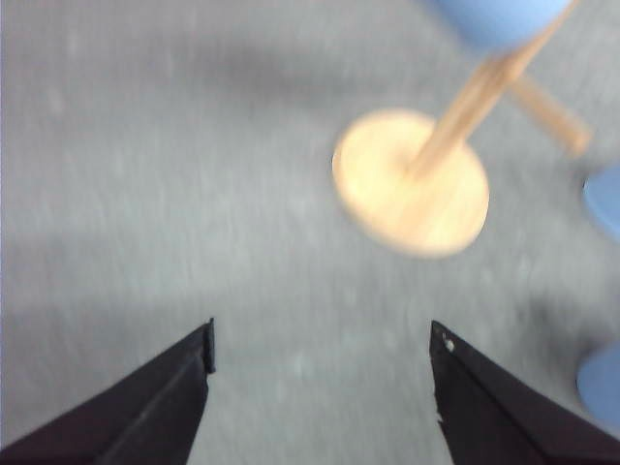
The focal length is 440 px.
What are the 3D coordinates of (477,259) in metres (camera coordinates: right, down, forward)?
(0.137, 0.024, 0.392)

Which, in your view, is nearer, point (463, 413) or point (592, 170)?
point (463, 413)

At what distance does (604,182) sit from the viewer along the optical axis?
47.3 centimetres

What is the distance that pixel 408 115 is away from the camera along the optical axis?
1.453 feet

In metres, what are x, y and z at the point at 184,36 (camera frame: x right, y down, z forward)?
(-0.135, -0.192, 0.434)

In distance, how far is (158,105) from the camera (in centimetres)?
38.5

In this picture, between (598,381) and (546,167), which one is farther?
(546,167)

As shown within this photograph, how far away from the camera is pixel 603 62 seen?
0.62 metres

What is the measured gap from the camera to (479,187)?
1.373 ft

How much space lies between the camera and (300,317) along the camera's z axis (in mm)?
324

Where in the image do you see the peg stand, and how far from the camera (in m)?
(412, 178), 0.401 m

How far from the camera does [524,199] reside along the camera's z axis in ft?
1.46

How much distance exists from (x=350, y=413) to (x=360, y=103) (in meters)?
0.30

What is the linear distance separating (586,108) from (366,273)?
0.40 m

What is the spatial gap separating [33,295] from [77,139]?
0.13 m

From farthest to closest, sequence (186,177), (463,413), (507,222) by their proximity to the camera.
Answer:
1. (507,222)
2. (186,177)
3. (463,413)

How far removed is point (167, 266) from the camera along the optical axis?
0.32 m
